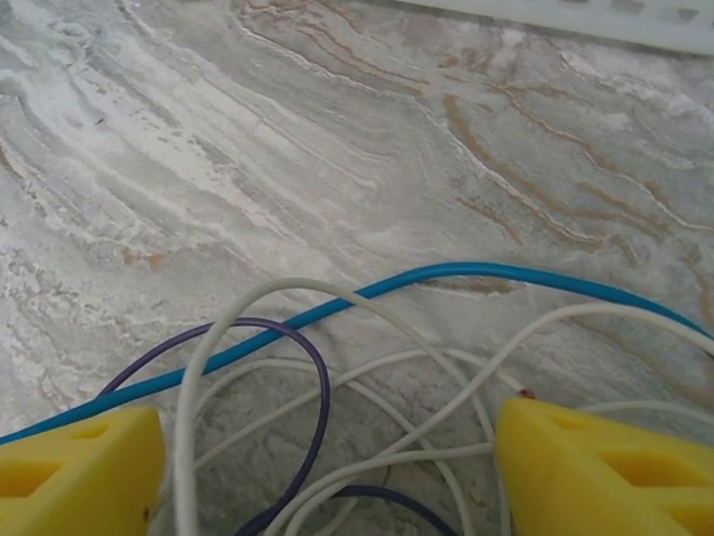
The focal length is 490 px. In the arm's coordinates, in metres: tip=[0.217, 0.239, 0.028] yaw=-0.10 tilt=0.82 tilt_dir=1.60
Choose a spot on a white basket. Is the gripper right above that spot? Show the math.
White basket: at (636, 9)
Where the gripper would land: (338, 427)
Offset right in the image: about 0.077 m
Offset up in the image: about 0.093 m
Image right, in the arm's axes = (cos(yaw), sin(yaw)) = (cos(-0.10), sin(-0.10)) = (0.995, -0.100)
Image up, in the arm's axes = (-sin(yaw), cos(yaw)) = (0.100, 0.995)
Move = offset right * image right + offset up * image up = 0.077 * (0.995, -0.100) + 0.093 * (0.100, 0.995) = (0.086, 0.085) m
Goal = tip + move = (0.217, 0.239) + (0.086, 0.085) = (0.303, 0.324) m
Length of the move = sqrt(0.086^2 + 0.085^2) = 0.121 m
Lined up (within 0.02 m)? 0.121 >= 0.02, so no
